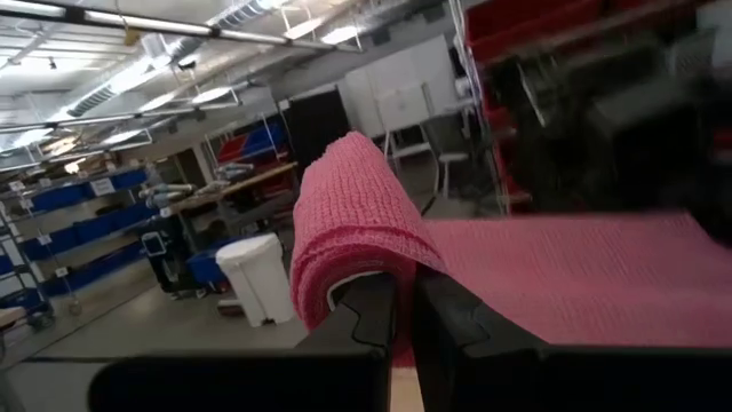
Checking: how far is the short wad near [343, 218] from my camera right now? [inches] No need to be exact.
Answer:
4 in or so.
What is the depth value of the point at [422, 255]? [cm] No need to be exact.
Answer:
The depth is 9 cm.
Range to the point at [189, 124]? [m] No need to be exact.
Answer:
Around 5.60 m.
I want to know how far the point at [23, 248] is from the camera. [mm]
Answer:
Approximately 4129 mm.
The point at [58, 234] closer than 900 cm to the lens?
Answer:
Yes
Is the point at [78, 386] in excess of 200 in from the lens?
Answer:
No
